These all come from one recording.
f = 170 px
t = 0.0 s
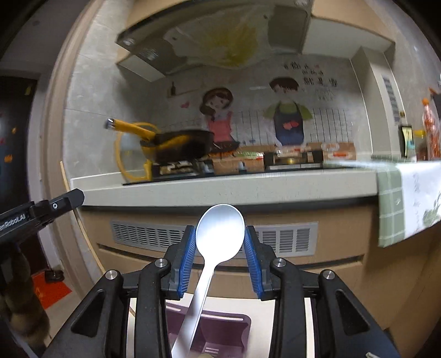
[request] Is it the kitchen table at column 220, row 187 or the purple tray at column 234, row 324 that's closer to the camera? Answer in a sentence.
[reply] In this photo, of the kitchen table at column 220, row 187 and the purple tray at column 234, row 324, the one closer to the camera is the purple tray.
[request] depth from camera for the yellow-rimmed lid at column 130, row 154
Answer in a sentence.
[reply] The estimated depth of the yellow-rimmed lid at column 130, row 154 from the camera is 77.4 cm.
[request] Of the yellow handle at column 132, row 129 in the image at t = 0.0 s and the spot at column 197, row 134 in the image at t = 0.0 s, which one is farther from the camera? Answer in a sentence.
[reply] From the camera's viewpoint, the farther of the spot at column 197, row 134 in the image at t = 0.0 s and the yellow handle at column 132, row 129 in the image at t = 0.0 s is the spot at column 197, row 134 in the image at t = 0.0 s.
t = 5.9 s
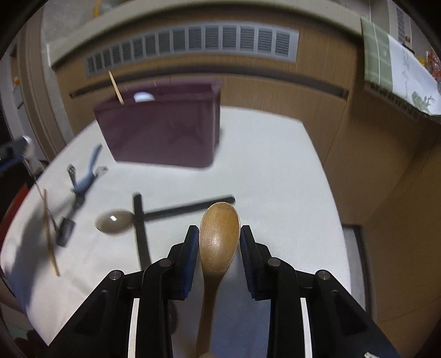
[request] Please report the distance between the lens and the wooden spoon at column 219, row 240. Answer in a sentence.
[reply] The range from the camera to the wooden spoon at column 219, row 240 is 10.9 cm.
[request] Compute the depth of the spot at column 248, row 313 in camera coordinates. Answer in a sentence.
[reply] The photo places the spot at column 248, row 313 at a depth of 11.7 cm.
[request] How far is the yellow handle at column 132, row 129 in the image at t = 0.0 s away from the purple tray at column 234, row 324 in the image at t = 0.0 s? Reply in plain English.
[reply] Straight-line distance, the yellow handle at column 132, row 129 in the image at t = 0.0 s to the purple tray at column 234, row 324 in the image at t = 0.0 s: 54.1 cm.
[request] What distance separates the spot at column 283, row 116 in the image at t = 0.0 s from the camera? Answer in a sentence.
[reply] Relative to the camera, the spot at column 283, row 116 in the image at t = 0.0 s sits at a depth of 80.3 cm.
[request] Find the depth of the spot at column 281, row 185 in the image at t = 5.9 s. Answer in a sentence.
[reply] The spot at column 281, row 185 in the image at t = 5.9 s lies at roughly 21.7 cm from the camera.
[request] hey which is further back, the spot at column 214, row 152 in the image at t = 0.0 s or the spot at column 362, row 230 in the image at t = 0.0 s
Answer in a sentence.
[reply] Looking at the spot at column 214, row 152 in the image at t = 0.0 s and the spot at column 362, row 230 in the image at t = 0.0 s, the one further back is the spot at column 214, row 152 in the image at t = 0.0 s.
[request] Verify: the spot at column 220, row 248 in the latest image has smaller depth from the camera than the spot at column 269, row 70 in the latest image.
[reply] Yes
